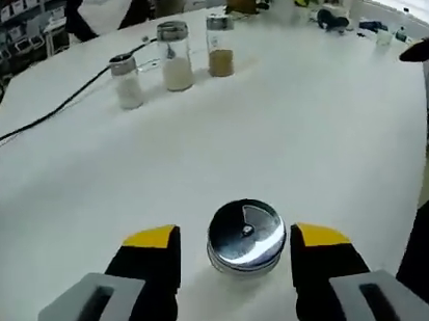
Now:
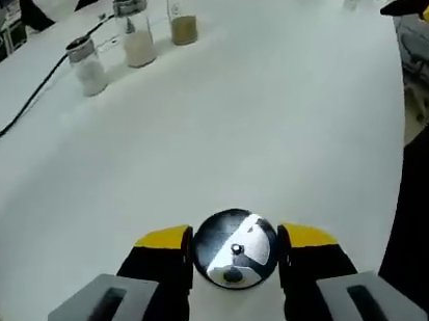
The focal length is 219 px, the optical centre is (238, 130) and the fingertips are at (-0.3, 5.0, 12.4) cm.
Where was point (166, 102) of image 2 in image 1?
[197, 126]
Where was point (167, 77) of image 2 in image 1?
[203, 103]
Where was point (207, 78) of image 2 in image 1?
[238, 109]
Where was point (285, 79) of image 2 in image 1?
[310, 117]
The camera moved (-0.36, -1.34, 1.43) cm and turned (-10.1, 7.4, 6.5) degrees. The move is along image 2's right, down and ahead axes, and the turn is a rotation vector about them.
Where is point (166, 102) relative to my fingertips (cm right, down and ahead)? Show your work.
Same point in image 1: (197, 126)
Lens distortion: small
Without the rotation = (197, 126) rotated by (10.1, -7.4, -6.5) degrees = (163, 93)
Parallax in y = 93 − 102 = -9 px, too small to triangulate
Depth by eye ≈ 28.2 cm
Right of the camera ≈ -9.6 cm
Down from the camera ≈ -3.8 cm
Offset = (right, down, depth) − fingertips = (-9.6, -3.8, 28.2) − (-0.3, 5.0, 12.4) = (-9.3, -8.8, 15.8) cm
Is that point where the fingertips would close? no
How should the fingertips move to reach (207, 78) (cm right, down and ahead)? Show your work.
Same point in image 1: (238, 109)
Lens distortion: small
Without the rotation = (238, 109) rotated by (10.1, -7.4, -6.5) degrees = (204, 70)
Parallax in y = 70 − 78 = -8 px, too small to triangulate
Depth by eye ≈ 31.8 cm
Right of the camera ≈ -4.6 cm
Down from the camera ≈ -7.8 cm
Offset = (right, down, depth) − fingertips = (-4.6, -7.8, 31.8) − (-0.3, 5.0, 12.4) = (-4.3, -12.8, 19.4) cm
Is that point where the fingertips would close? no
